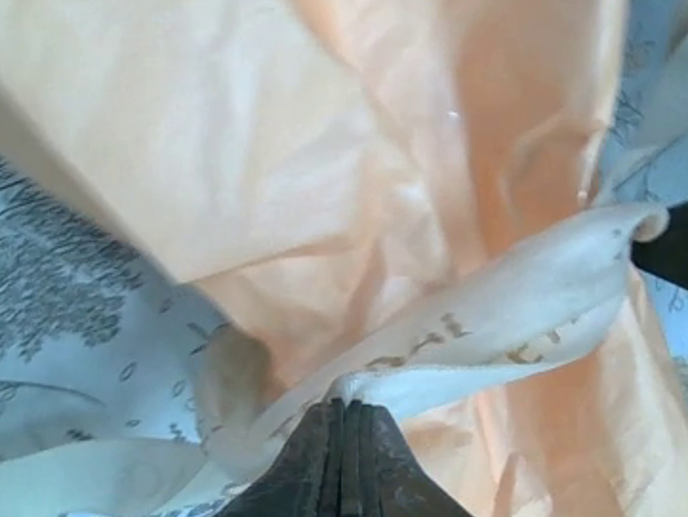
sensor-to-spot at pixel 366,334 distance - 18.2 cm
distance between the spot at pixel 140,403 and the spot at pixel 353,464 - 13.9 cm
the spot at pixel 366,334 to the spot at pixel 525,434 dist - 7.6 cm
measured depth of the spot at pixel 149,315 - 23.3 cm
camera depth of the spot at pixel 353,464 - 10.7 cm
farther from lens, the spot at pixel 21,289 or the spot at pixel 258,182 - the spot at pixel 21,289
